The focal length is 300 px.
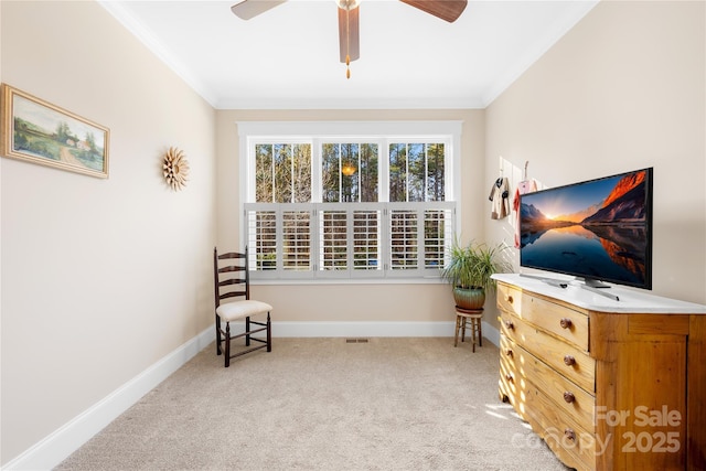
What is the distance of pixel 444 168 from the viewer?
145 inches

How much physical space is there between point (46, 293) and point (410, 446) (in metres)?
2.17

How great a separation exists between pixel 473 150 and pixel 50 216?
3735mm

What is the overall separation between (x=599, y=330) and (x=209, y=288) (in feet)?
11.0

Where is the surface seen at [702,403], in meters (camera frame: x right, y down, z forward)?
(1.48, 0.71, 1.27)

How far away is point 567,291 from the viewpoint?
1589 mm

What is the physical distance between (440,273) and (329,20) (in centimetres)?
270

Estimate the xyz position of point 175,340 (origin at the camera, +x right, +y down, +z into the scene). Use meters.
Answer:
(-1.62, 0.96, 2.75)

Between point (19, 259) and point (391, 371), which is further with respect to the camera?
point (391, 371)

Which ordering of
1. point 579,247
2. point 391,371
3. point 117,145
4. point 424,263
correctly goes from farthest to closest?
point 424,263
point 391,371
point 117,145
point 579,247

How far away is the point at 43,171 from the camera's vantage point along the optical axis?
5.17ft

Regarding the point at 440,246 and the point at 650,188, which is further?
the point at 440,246

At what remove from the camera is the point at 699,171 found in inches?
54.4

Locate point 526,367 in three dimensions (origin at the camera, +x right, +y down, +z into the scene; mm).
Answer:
(1087, 828, 1879)

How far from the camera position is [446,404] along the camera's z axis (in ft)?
7.11

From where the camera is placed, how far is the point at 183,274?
113 inches

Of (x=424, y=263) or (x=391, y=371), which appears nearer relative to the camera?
(x=391, y=371)

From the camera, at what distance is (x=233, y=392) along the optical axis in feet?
7.68

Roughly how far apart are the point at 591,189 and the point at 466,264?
5.33 feet

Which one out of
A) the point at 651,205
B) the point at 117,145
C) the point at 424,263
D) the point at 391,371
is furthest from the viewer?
the point at 424,263

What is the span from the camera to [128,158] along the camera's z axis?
2.21 meters

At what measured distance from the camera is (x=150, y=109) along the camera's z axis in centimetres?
244

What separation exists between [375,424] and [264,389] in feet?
3.11
